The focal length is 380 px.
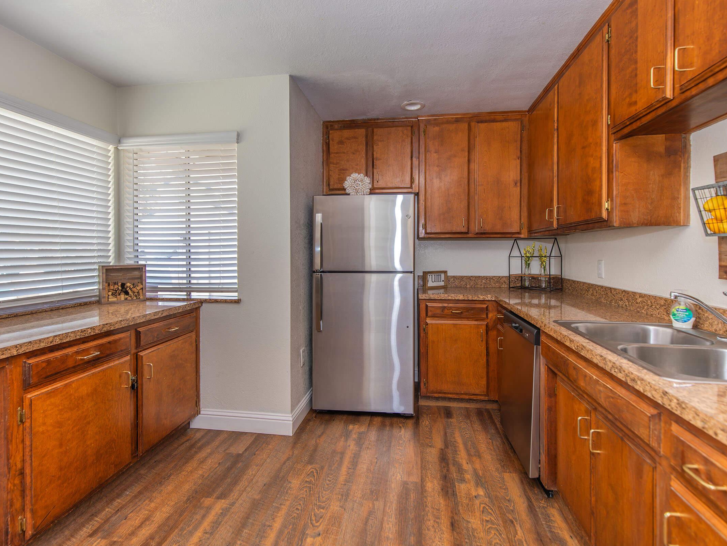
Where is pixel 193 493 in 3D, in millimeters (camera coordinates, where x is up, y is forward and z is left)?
(-1134, 1927, 876)

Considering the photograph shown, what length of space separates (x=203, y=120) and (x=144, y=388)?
1.81 meters

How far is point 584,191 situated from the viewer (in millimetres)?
2109

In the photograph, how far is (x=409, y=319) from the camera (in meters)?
2.85

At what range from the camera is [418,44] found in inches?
86.7

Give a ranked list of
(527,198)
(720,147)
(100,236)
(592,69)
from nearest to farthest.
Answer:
1. (720,147)
2. (592,69)
3. (100,236)
4. (527,198)

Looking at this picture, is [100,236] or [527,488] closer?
[527,488]

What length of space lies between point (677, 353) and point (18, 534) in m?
2.62

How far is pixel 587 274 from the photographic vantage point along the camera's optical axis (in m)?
2.91

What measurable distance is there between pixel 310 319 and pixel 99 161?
1880 mm

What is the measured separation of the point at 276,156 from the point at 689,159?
2.25 meters

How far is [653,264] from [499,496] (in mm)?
1454

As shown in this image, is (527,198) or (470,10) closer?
(470,10)

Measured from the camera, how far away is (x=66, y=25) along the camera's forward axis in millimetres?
1958

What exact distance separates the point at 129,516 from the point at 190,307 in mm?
1207

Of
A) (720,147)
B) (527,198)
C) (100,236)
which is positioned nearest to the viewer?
(720,147)

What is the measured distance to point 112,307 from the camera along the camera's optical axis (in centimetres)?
233

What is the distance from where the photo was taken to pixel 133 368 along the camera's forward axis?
2.06 meters

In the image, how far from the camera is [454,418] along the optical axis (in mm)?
2899

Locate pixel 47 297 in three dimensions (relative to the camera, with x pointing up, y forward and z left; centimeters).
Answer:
(-15, 220, 188)

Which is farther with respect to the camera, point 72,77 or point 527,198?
point 527,198

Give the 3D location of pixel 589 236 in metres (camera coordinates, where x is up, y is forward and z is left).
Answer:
(0.27, 2.90, -1.68)

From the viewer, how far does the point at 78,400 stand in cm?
170
